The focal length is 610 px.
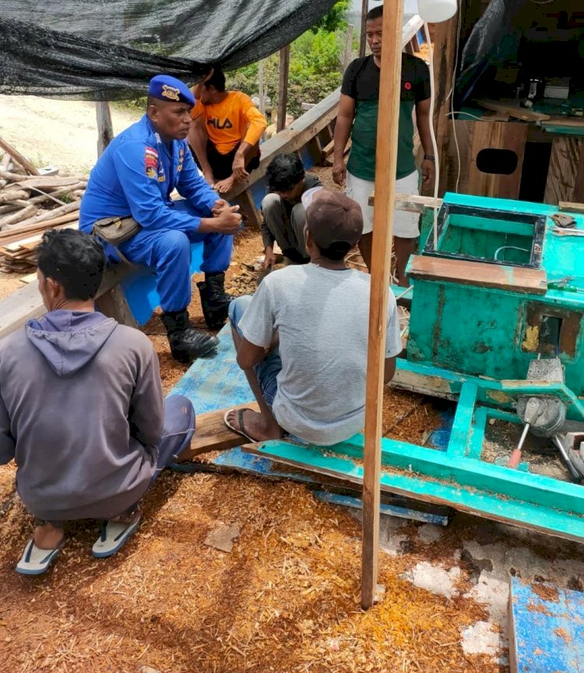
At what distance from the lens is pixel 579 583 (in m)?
2.32

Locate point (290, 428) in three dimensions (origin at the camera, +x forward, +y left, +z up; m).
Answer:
(2.55, 0.01, -0.38)

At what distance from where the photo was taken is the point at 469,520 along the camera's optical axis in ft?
8.54

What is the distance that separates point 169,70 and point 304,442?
9.58 feet

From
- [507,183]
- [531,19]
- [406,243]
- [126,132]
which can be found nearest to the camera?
[126,132]

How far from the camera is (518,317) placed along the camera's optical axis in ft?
9.41

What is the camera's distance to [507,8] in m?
5.62

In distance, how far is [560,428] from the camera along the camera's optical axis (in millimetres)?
2781

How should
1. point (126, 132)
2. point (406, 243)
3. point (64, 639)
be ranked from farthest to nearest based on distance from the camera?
point (406, 243), point (126, 132), point (64, 639)

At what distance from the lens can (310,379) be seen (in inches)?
93.4

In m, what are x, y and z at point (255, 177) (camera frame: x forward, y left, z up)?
(5.81, 0.35, 1.51)

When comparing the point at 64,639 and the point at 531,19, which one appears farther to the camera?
the point at 531,19

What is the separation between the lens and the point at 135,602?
2.23m

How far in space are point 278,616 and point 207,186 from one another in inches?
116

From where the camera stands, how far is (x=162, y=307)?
12.2ft

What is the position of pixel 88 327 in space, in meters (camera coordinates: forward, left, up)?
(2.12, 0.71, 0.03)

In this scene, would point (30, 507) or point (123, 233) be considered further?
point (123, 233)

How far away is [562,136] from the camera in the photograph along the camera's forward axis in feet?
18.3

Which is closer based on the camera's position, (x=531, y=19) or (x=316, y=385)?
(x=316, y=385)

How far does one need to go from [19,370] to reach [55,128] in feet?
37.7

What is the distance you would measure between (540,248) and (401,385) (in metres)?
0.98

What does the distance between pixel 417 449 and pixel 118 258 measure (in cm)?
219

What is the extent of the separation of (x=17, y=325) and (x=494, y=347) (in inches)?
102
